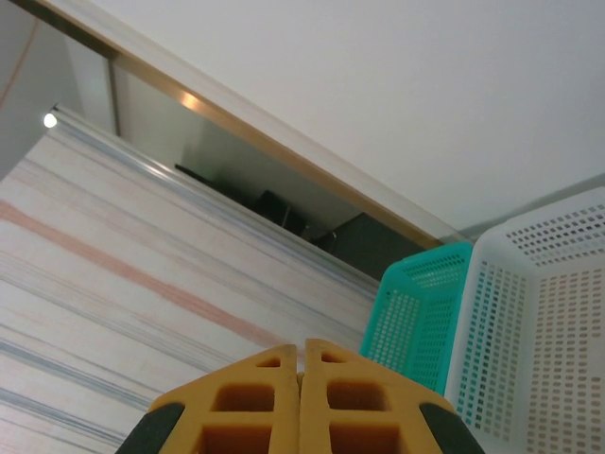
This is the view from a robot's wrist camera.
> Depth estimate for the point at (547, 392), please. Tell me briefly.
About 20 inches.
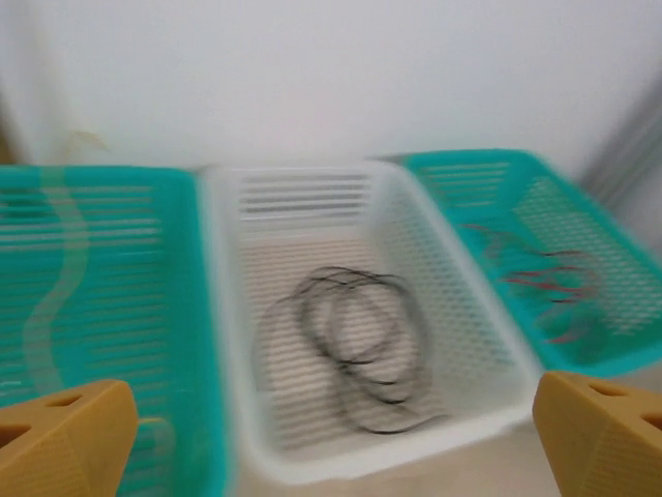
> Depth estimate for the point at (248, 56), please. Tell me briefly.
About 19 inches.
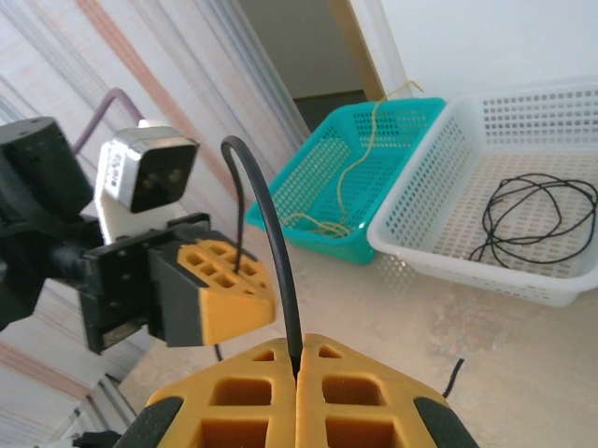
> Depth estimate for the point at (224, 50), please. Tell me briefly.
About 32 inches.
